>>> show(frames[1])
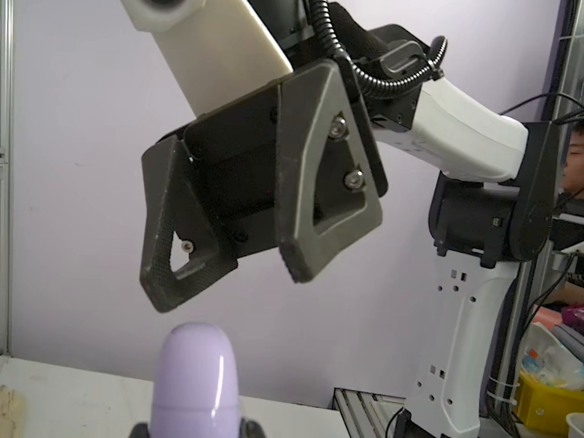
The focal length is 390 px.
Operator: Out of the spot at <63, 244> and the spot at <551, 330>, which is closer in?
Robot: spot at <63, 244>
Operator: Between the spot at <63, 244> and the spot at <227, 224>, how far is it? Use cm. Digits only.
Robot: 69
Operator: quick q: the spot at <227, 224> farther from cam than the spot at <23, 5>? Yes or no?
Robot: no
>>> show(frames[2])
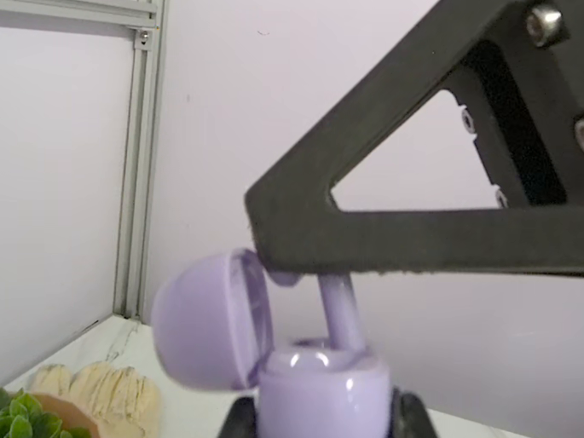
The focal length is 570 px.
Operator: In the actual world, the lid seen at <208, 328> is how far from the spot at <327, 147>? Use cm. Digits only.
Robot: 4
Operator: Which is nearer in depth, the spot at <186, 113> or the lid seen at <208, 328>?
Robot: lid seen at <208, 328>
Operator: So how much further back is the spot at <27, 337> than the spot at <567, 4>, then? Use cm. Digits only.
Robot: 63
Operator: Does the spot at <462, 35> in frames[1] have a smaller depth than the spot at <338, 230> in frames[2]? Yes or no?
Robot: no
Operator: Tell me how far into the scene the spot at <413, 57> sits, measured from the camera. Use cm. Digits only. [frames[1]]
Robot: 29
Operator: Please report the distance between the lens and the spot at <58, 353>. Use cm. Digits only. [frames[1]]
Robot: 76
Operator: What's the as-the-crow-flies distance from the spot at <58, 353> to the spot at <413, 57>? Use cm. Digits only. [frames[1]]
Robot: 84
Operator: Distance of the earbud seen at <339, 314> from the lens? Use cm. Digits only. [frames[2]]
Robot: 10
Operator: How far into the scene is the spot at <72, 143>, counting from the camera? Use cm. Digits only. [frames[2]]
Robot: 71
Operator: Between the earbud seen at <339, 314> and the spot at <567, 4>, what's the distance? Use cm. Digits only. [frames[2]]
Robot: 6
